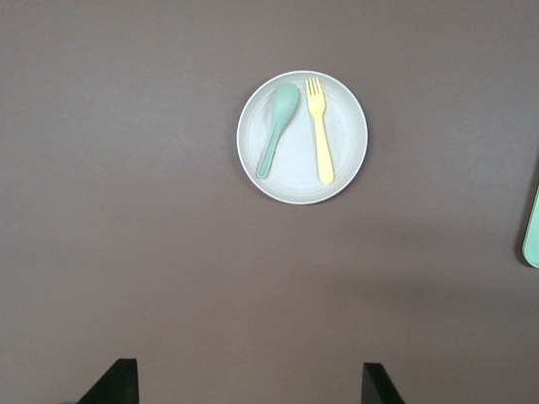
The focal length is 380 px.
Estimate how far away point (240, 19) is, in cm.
57.9
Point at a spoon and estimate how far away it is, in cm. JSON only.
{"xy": [273, 134], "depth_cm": 59.5}
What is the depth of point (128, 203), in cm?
63.8
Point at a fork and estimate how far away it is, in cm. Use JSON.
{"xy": [321, 138], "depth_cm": 59.2}
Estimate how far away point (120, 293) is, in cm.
66.6
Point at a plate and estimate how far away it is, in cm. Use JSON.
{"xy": [346, 138], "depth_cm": 59.7}
